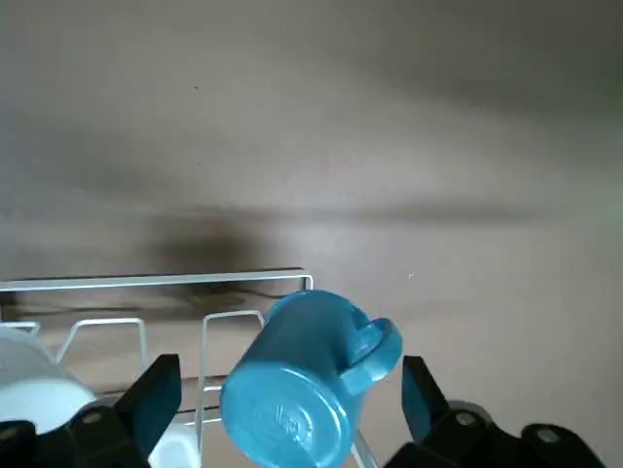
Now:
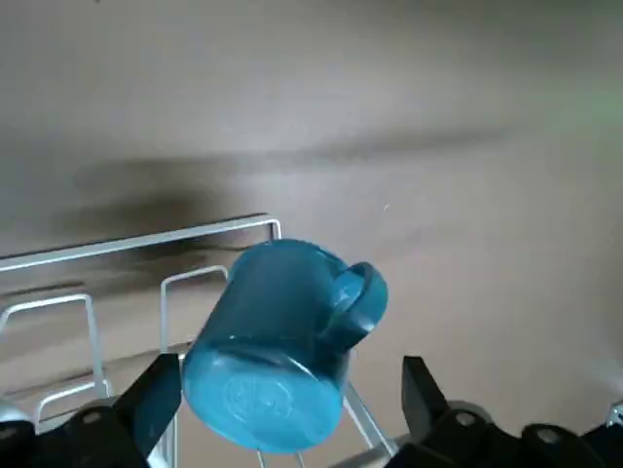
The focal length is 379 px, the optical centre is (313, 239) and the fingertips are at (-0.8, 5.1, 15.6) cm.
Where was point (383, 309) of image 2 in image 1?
[397, 359]
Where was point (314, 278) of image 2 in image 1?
[341, 326]
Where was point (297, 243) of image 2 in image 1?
[327, 295]
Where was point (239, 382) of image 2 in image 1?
[268, 408]
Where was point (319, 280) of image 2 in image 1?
[345, 328]
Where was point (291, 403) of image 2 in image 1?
[310, 429]
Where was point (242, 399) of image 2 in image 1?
[269, 423]
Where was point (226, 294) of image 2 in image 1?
[261, 334]
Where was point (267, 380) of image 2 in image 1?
[292, 408]
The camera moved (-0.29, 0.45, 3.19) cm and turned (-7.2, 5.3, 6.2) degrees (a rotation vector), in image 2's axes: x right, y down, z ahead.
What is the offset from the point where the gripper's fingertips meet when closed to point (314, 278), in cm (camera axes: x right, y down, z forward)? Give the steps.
In image 1: (341, 326)
Lens distortion: small
Corrected for the turn = (341, 326) rotated by (7.2, -5.3, -6.2) degrees = (312, 275)
Shift in y = 275 - 278 = -3 px, too small to triangulate
Depth ≈ 16.2 cm
Right of the camera = (x - centre x) · depth / focal length = (314 - 313) · 16.2 / 379 = 0.0 cm
Down from the camera = (y - centre y) · depth / focal length = (278 - 239) · 16.2 / 379 = 1.7 cm
Offset = (right, down, depth) - fingertips = (0.0, 1.7, 16.2) - (-0.8, 5.1, 15.6) = (0.8, -3.4, 0.6) cm
Is that point where the fingertips would close? no
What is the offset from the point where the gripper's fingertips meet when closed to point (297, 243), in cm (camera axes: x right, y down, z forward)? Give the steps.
In image 1: (327, 295)
Lens distortion: small
Corrected for the turn = (327, 295) rotated by (7.2, -5.3, -6.2) degrees = (295, 247)
Shift in y = 247 - 243 = 4 px, too small to triangulate
Depth ≈ 18.4 cm
Right of the camera = (x - centre x) · depth / focal length = (297 - 313) · 18.4 / 379 = -0.8 cm
Down from the camera = (y - centre y) · depth / focal length = (243 - 239) · 18.4 / 379 = 0.2 cm
Offset = (right, down, depth) - fingertips = (-0.8, 0.2, 18.4) - (-0.8, 5.1, 15.6) = (0.0, -4.9, 2.8) cm
Is that point where the fingertips would close? no
